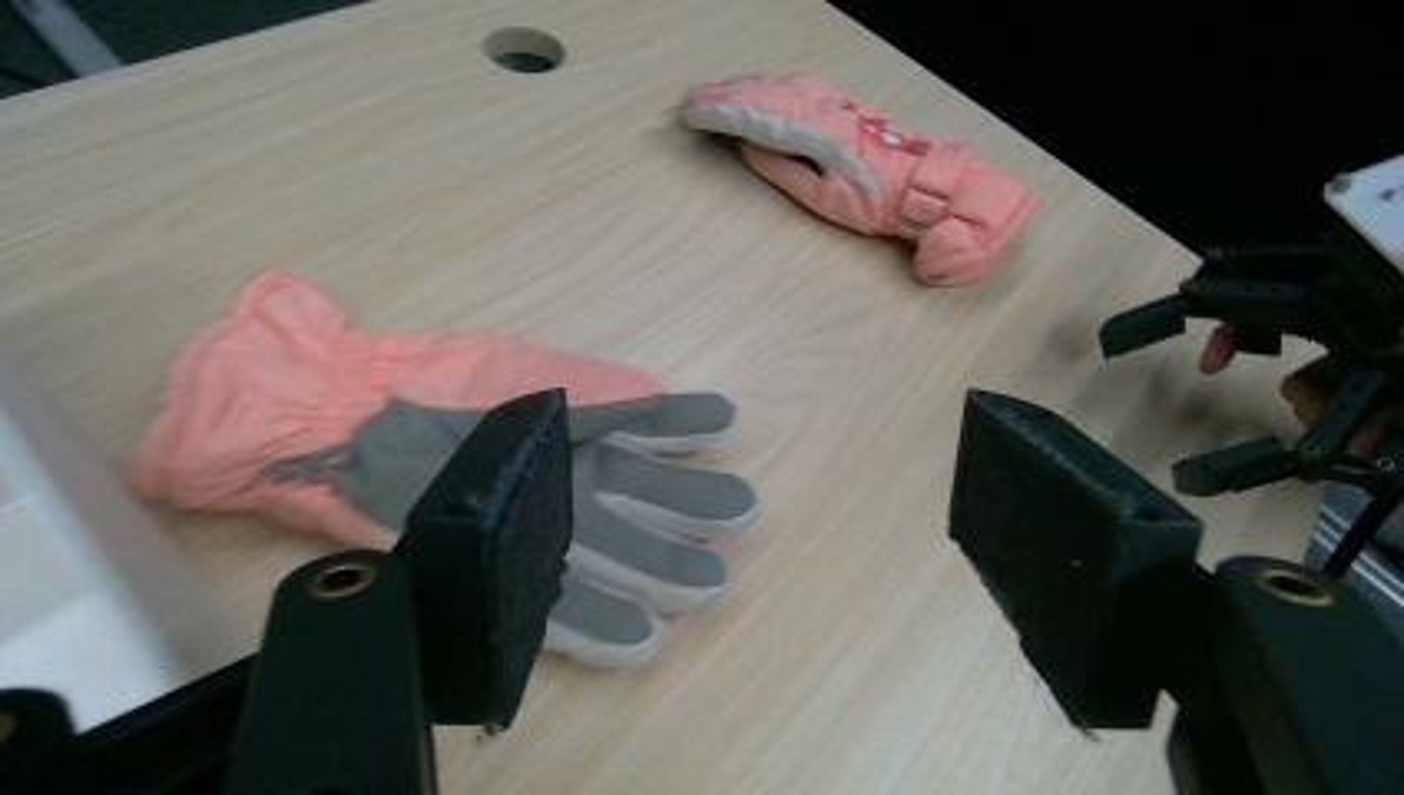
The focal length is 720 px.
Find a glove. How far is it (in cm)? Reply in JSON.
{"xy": [899, 187], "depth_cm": 39.5}
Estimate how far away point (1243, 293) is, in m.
0.34
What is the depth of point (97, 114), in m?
0.35
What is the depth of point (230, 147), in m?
0.35
